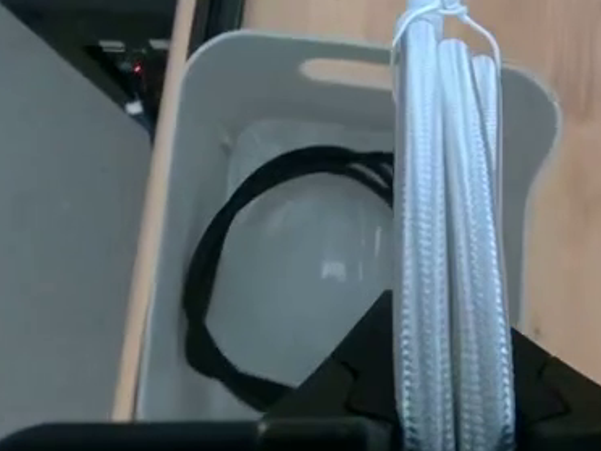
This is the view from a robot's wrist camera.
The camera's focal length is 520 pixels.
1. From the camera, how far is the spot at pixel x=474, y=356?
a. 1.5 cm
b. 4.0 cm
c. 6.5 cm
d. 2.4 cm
c
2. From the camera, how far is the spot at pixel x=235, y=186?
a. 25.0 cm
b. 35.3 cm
a
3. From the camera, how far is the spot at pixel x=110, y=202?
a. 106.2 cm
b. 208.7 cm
a
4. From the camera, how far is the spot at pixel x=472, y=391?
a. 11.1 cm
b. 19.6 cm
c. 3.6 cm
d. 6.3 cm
d
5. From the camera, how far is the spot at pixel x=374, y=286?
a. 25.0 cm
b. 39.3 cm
a
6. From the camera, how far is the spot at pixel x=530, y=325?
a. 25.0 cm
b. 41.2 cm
a
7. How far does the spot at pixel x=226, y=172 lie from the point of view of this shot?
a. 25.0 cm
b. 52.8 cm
a
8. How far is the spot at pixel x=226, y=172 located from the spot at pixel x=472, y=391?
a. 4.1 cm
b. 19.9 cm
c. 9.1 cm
b
